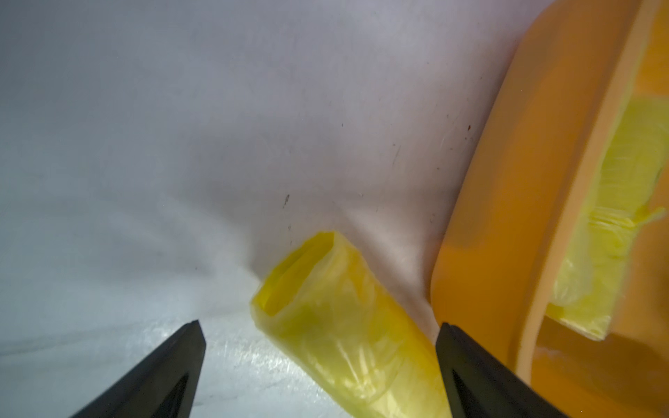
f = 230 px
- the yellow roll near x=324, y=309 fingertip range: 1.3 centimetres
